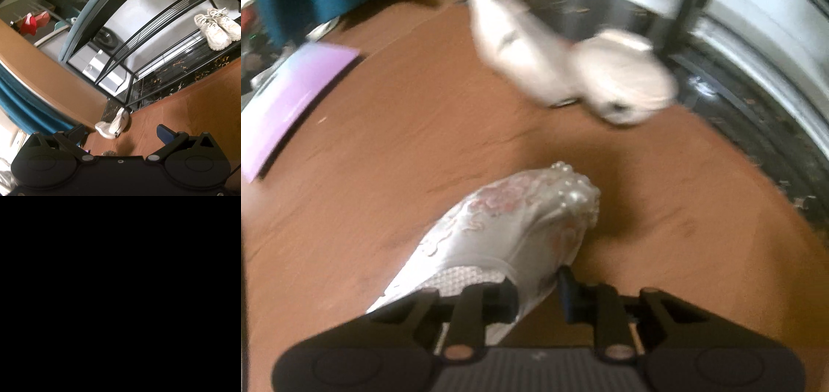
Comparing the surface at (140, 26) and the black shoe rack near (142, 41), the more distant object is the surface at (140, 26).
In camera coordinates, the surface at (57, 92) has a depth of 29 inches.
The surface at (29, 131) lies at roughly 26 inches from the camera.
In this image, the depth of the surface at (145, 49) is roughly 43 inches.
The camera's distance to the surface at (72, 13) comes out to 58 inches.
